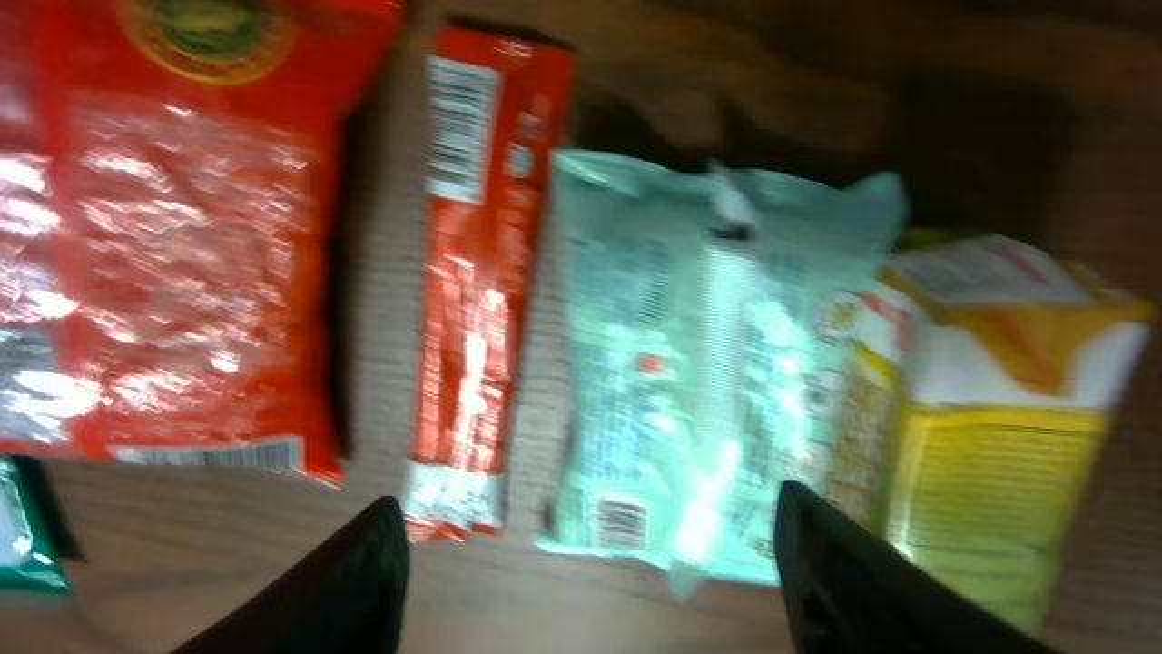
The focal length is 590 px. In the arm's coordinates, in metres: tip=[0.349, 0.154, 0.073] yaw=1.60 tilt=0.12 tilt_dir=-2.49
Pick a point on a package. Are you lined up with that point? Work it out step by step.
Package: pixel (999, 335)
Where the gripper would land: (591, 387)
Gap right in the image ≈ 0.078 m
Gap up in the image ≈ 0.027 m
Image right, in the arm's axes = (cos(yaw), sin(yaw)) = (cos(1.60), sin(1.60)) = (-0.029, 1.000)
Image up, in the arm's axes = (-sin(yaw), cos(yaw)) = (-1.000, -0.029)
Move = gap right * image right + gap up * image up = 0.078 * (-0.029, 1.000) + 0.027 * (-1.000, -0.029) = (-0.029, 0.077) m
New position = tip + move = (0.349, 0.154) + (-0.029, 0.077) = (0.320, 0.231) m
Length of the move = sqrt((-0.029)^2 + 0.077^2) = 0.082 m
Lined up (within 0.02 m)? 0.082 >= 0.02, so no
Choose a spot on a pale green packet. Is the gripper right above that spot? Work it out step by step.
Pale green packet: pixel (659, 447)
Where the gripper would land: (591, 387)
Gap right in the image ≈ 0.019 m
Gap up in the image ≈ -0.016 m
Image right, in the arm's axes = (cos(yaw), sin(yaw)) = (cos(1.60), sin(1.60)) = (-0.029, 1.000)
Image up, in the arm's axes = (-sin(yaw), cos(yaw)) = (-1.000, -0.029)
Move = gap right * image right + gap up * image up = 0.019 * (-0.029, 1.000) + (-0.016) * (-1.000, -0.029) = (0.015, 0.019) m
New position = tip + move = (0.349, 0.154) + (0.015, 0.019) = (0.364, 0.173) m
Length of the move = sqrt(0.015^2 + 0.019^2) = 0.024 m
Lined up (within 0.02 m)? 0.024 >= 0.02, so no
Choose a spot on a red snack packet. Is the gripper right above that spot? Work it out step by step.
Red snack packet: pixel (498, 75)
Where the gripper would land: (591, 387)
Gap right in the image ≈ -0.025 m
Gap up in the image ≈ 0.075 m
Image right, in the arm's axes = (cos(yaw), sin(yaw)) = (cos(1.60), sin(1.60)) = (-0.029, 1.000)
Image up, in the arm's axes = (-sin(yaw), cos(yaw)) = (-1.000, -0.029)
Move = gap right * image right + gap up * image up = -0.025 * (-0.029, 1.000) + 0.075 * (-1.000, -0.029) = (-0.074, -0.027) m
New position = tip + move = (0.349, 0.154) + (-0.074, -0.027) = (0.275, 0.127) m
Length of the move = sqrt((-0.074)^2 + (-0.027)^2) = 0.079 m
Lined up (within 0.02 m)? 0.079 >= 0.02, so no
